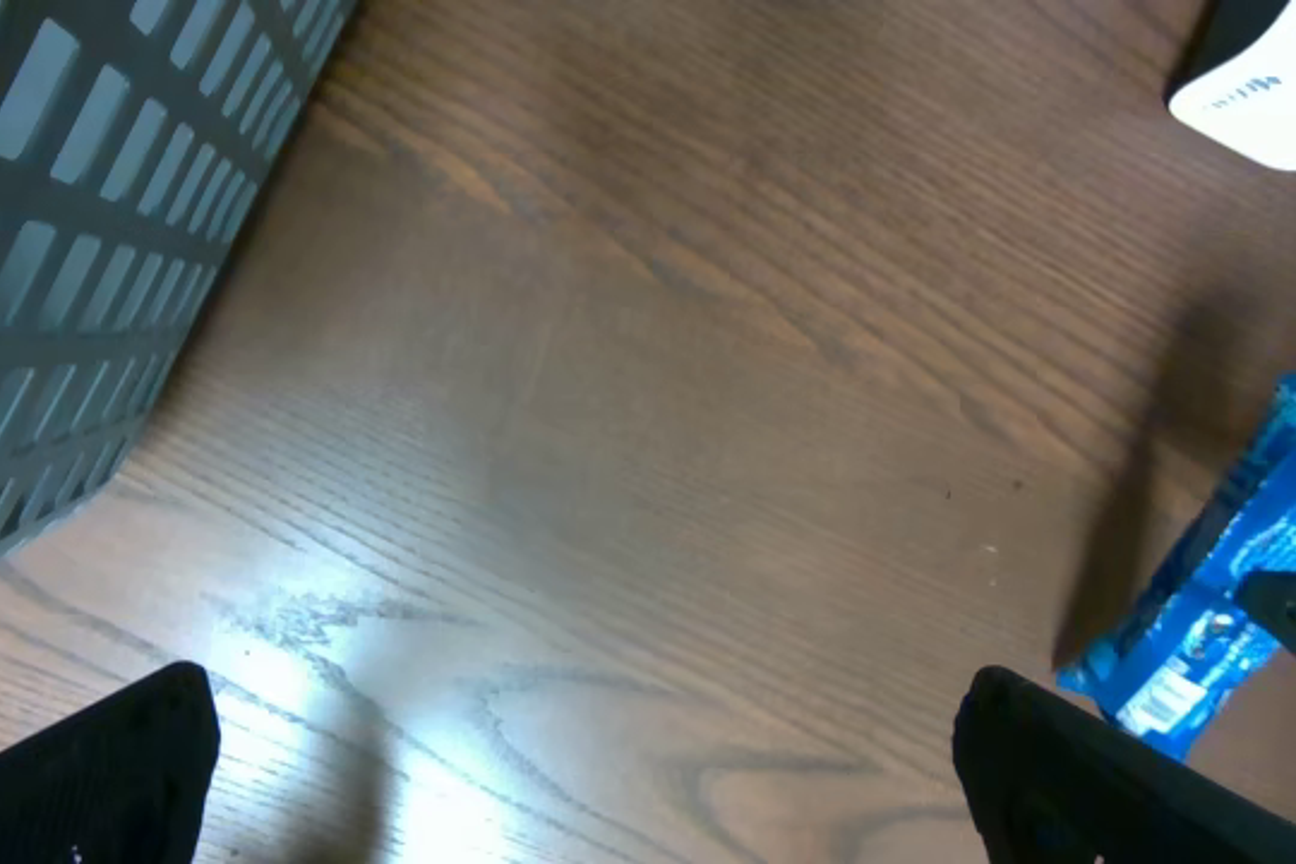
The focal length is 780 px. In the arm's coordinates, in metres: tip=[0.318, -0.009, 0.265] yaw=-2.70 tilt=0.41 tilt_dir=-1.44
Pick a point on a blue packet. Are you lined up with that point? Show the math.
Blue packet: at (1160, 670)
Going straight down, the gripper lands at: (499, 467)
Offset right in the image: about 0.292 m
Offset up in the image: about -0.084 m
Image right, in the arm's axes = (cos(yaw), sin(yaw)) = (cos(-2.70), sin(-2.70)) = (-0.904, -0.427)
Image up, in the arm's axes = (-sin(yaw), cos(yaw)) = (0.427, -0.904)
Move = offset right * image right + offset up * image up = 0.292 * (-0.904, -0.427) + (-0.084) * (0.427, -0.904) = (-0.300, -0.049) m
Target = tip + move = (0.318, -0.009) + (-0.300, -0.049) = (0.018, -0.058) m
Distance to move = sqrt((-0.300)^2 + (-0.049)^2) = 0.304 m
Lined up (within 0.02 m)? 0.304 >= 0.02, so no
